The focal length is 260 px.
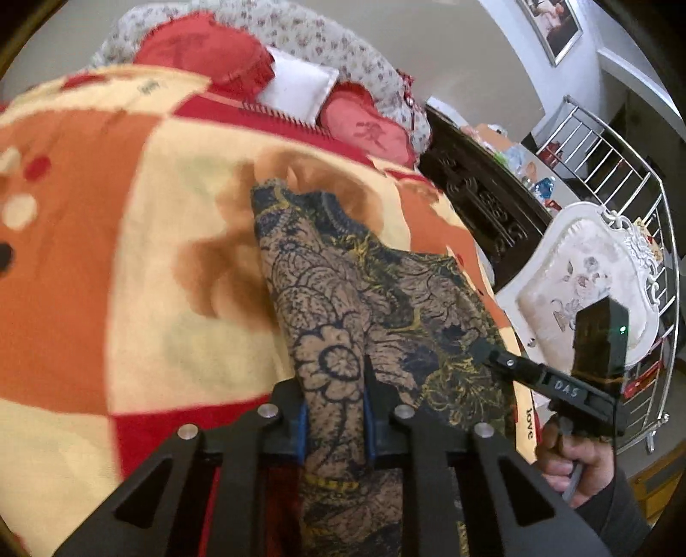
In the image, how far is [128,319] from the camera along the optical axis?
0.119m

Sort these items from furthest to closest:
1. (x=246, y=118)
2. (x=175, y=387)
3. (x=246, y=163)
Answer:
(x=246, y=118)
(x=246, y=163)
(x=175, y=387)

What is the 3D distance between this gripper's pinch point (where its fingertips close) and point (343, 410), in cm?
4.5

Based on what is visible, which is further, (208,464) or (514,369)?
(514,369)

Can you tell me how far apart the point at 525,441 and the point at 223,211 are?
1.710 feet

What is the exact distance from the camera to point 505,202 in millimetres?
865

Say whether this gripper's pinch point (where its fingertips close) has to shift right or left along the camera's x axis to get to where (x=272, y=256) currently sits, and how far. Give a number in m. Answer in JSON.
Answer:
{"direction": "left", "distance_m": 0.029}

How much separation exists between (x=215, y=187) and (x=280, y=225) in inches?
3.74

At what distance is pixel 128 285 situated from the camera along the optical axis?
5.03 inches

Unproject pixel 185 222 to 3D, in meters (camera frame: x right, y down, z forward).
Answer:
(-0.108, -0.051, 0.167)

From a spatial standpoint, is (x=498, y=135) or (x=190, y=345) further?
(x=498, y=135)

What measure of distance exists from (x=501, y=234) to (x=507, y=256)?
0.313 ft

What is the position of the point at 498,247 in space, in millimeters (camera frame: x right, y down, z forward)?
(682, -185, 909)

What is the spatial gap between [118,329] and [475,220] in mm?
1210

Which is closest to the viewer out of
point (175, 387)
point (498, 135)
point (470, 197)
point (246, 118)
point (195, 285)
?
point (175, 387)

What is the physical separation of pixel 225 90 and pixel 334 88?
0.526 m

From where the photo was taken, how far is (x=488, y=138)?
3.755ft

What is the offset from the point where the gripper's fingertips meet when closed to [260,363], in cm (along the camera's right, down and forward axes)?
(-4.2, 0.7, 1.7)

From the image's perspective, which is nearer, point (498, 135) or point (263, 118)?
point (263, 118)

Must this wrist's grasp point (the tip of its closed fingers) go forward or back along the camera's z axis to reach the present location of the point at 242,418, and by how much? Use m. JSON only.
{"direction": "back", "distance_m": 0.055}

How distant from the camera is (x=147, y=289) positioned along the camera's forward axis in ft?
0.443

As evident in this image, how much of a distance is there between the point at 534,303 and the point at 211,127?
2.638ft

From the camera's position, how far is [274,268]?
12.1cm

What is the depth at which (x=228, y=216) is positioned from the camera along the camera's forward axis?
188 mm

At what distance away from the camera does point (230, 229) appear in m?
0.184

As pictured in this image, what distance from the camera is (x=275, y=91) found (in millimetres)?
519

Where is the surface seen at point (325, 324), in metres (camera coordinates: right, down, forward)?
(-0.003, 0.012, 0.103)
